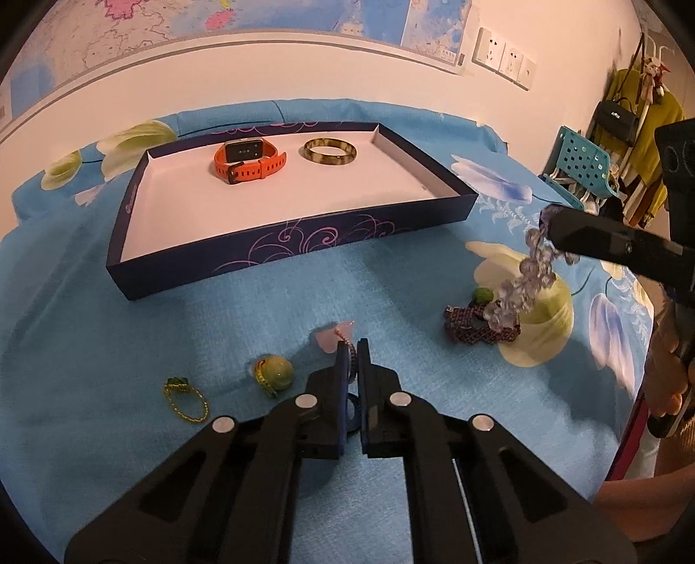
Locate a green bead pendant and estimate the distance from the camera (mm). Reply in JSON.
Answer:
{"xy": [278, 371], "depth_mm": 116}

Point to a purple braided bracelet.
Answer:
(474, 323)

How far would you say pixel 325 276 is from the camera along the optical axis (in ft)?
0.553

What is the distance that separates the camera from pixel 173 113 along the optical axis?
24.7 cm

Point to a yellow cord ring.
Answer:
[185,393]

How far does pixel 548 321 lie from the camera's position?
0.571 feet

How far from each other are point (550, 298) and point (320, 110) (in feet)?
1.217

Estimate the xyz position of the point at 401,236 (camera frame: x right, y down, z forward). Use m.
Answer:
(0.041, -0.034, 0.208)

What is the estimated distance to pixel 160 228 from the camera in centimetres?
16.9

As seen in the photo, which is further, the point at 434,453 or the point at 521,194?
the point at 521,194

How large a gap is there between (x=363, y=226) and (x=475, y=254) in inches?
4.06

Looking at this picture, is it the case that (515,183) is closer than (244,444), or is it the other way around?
(244,444)

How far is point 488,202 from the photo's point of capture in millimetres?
287

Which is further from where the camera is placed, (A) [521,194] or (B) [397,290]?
(A) [521,194]

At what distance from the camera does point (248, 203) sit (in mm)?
203

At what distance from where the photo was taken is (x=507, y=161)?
44.6cm

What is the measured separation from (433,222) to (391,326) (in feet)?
0.371

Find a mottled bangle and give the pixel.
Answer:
(330, 151)

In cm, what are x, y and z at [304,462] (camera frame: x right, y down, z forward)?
(-2.0, 8.1, 9.6)

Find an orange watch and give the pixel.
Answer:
(248, 161)

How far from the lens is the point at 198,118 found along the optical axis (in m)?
0.261

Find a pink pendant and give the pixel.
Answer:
(337, 336)

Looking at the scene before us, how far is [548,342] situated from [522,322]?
0.097 feet
